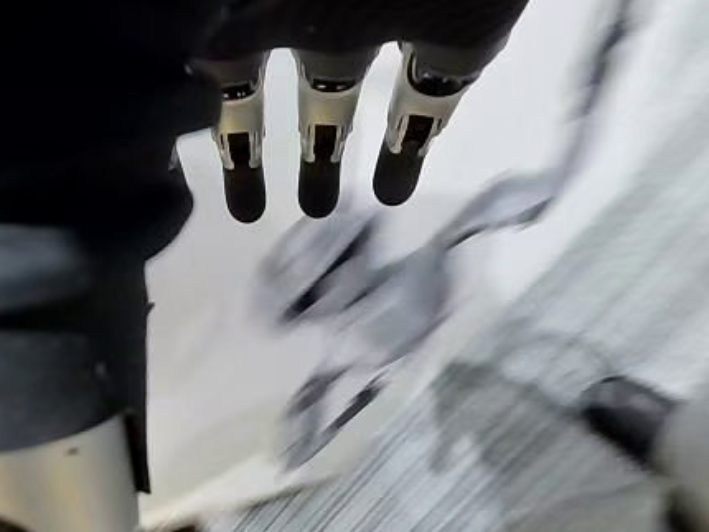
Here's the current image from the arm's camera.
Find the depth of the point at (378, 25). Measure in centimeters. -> ~7.3 centimetres.
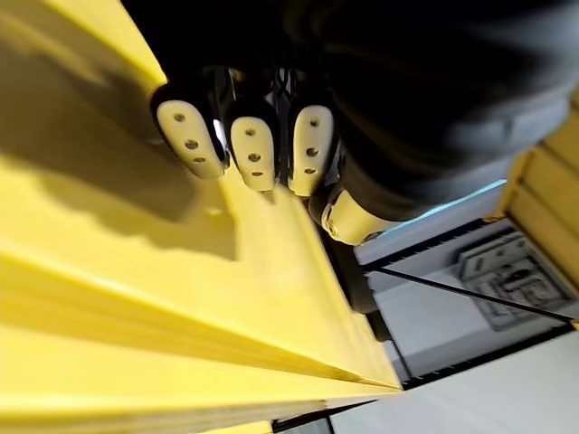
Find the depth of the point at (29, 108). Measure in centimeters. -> ~7.4 centimetres.
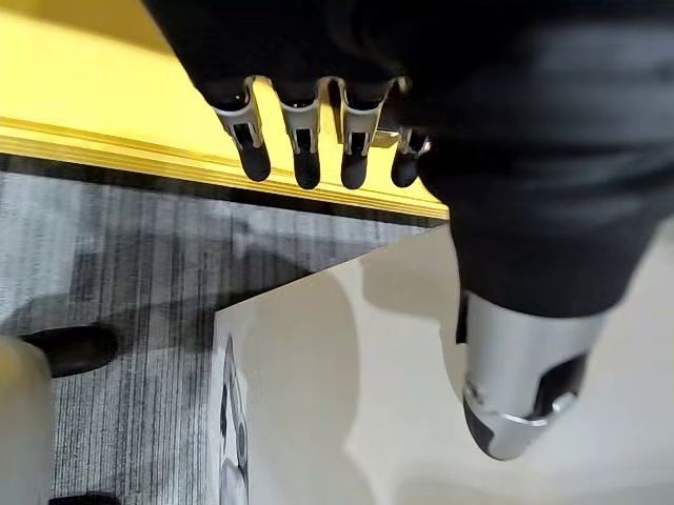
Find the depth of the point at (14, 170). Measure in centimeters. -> ~47.7 centimetres.
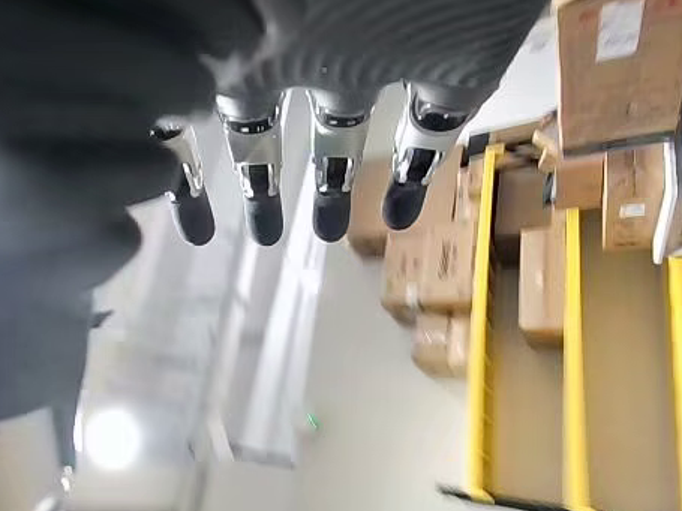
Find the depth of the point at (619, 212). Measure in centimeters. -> ~136.7 centimetres.
